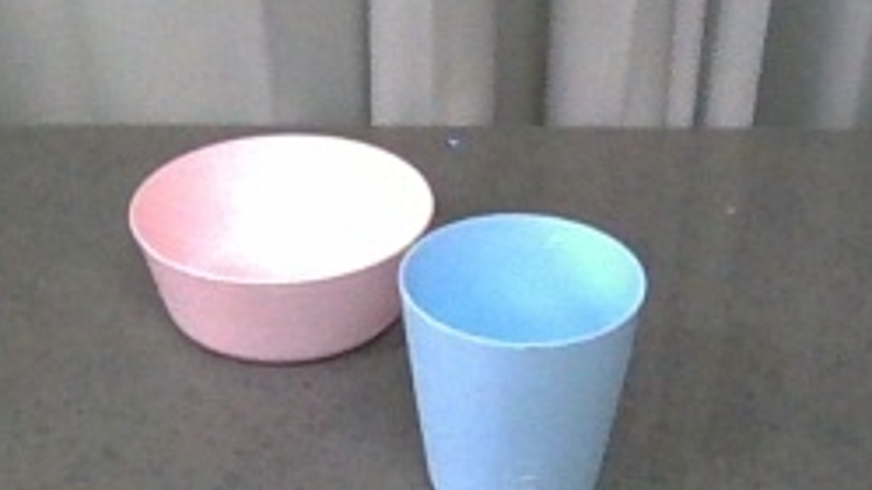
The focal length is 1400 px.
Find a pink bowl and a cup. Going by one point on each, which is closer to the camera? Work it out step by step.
Pink bowl: at (271, 236), depth ~ 61.1 cm
Cup: at (520, 302), depth ~ 47.9 cm
Compare the depths: 47.9 < 61.1
Closer to the camera: cup
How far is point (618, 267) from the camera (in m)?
0.454
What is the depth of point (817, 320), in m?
0.571
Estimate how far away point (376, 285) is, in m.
0.531
